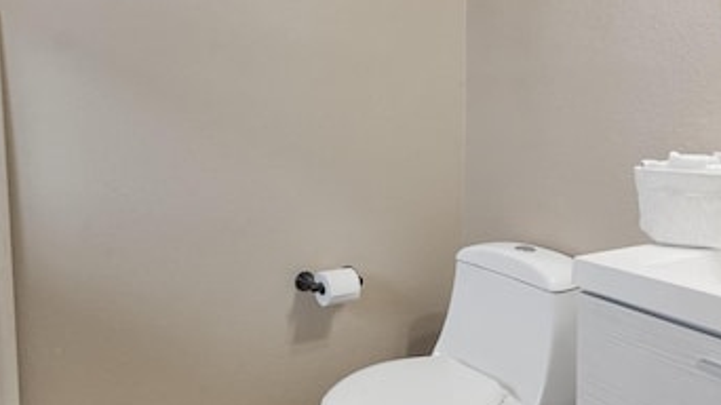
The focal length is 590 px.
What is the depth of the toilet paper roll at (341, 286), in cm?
175.7
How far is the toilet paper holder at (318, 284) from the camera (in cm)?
177.8
